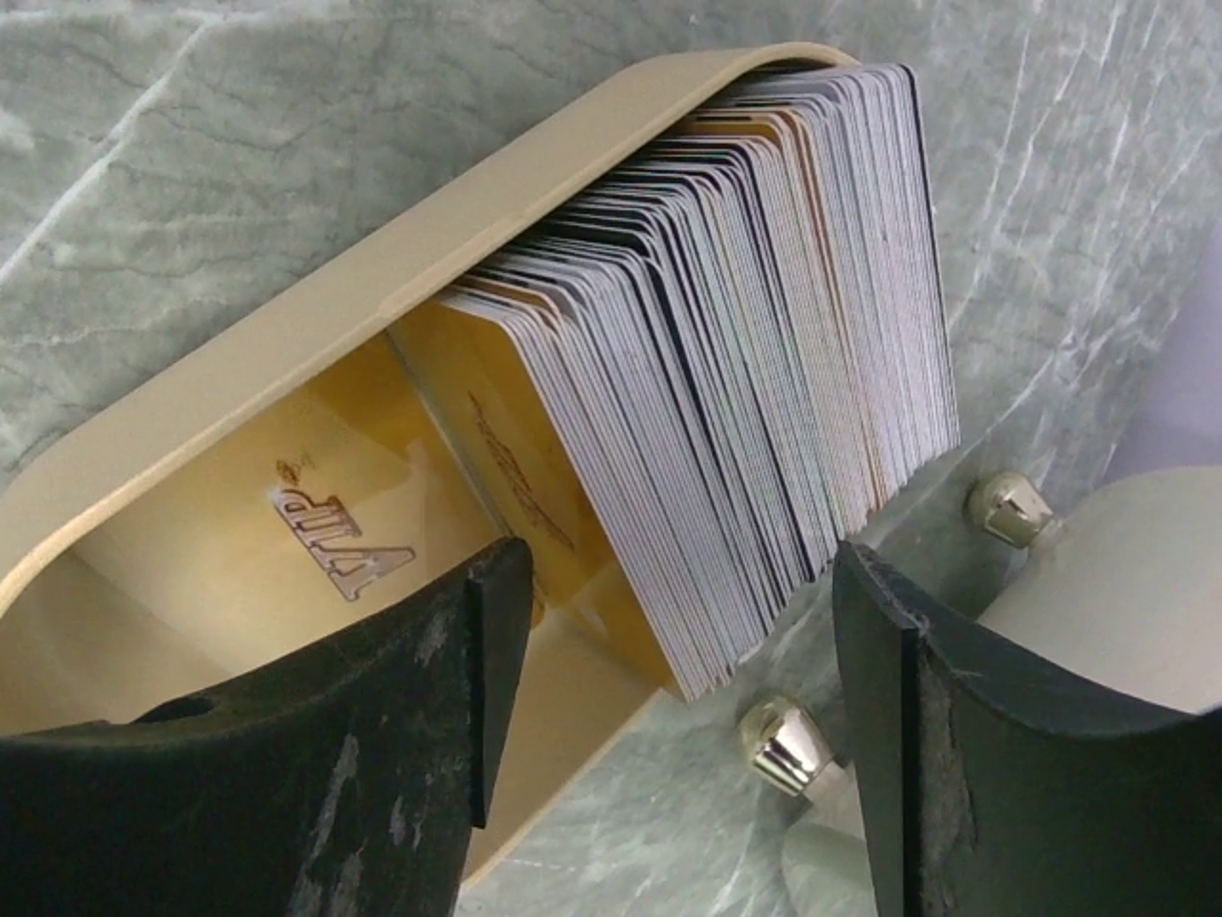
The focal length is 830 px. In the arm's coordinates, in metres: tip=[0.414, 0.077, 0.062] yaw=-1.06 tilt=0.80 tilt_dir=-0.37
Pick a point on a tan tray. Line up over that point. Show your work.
Tan tray: at (86, 640)
Going straight down, the gripper lands at: (680, 558)
Error right in the picture ≈ -0.088 m
Error up in the picture ≈ -0.007 m
Picture right, in the arm's axes = (cos(yaw), sin(yaw)) = (cos(-1.06), sin(-1.06)) = (0.489, -0.872)
Picture up, in the arm's axes = (-sin(yaw), cos(yaw)) = (0.872, 0.489)
Move = error right × picture right + error up × picture up = -0.088 × (0.489, -0.872) + (-0.007) × (0.872, 0.489) = (-0.049, 0.073) m
Goal = tip + move = (0.414, 0.077) + (-0.049, 0.073) = (0.365, 0.150) m
Distance to move = √((-0.049)² + 0.073²) = 0.088 m
Lined up before moving (within 0.02 m)? 0.088 ≥ 0.02, so no
